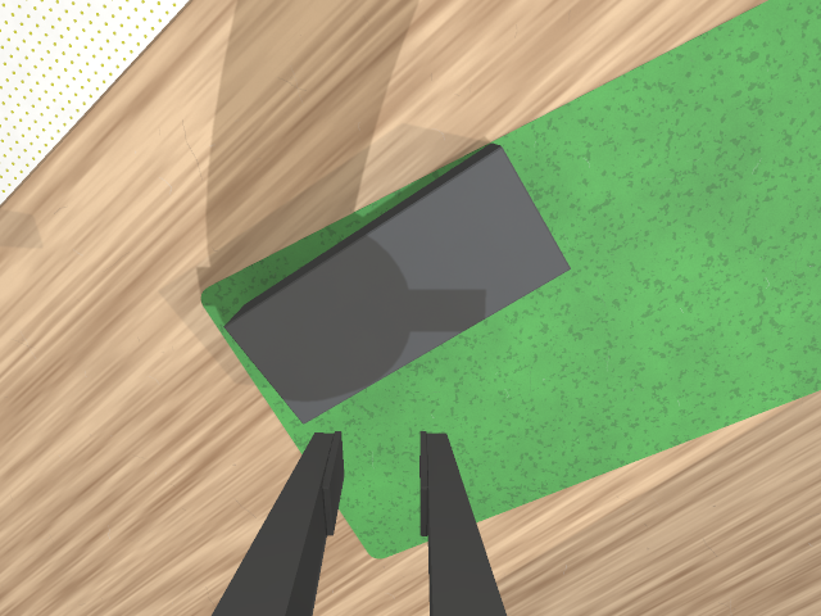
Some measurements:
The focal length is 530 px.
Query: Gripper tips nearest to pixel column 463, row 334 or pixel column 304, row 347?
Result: It would be pixel column 304, row 347.
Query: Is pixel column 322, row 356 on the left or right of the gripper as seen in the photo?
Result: Hmm, left.
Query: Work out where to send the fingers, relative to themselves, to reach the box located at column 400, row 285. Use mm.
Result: 2 millimetres right, 9 millimetres up and 112 millimetres forward.
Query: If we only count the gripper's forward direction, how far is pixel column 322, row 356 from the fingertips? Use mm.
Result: It's 111 millimetres.
